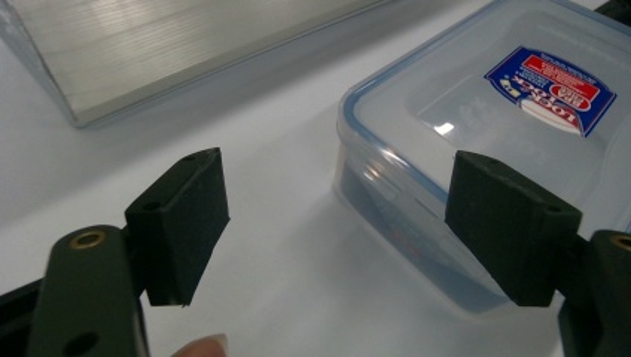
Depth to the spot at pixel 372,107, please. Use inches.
~5.7 in
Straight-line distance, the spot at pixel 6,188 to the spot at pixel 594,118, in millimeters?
~308 mm
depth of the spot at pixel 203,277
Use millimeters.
~163 mm
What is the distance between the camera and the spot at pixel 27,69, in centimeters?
~23.4 cm
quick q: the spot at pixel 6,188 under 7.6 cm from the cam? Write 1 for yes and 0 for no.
0
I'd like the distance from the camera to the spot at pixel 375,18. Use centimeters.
~30.9 cm
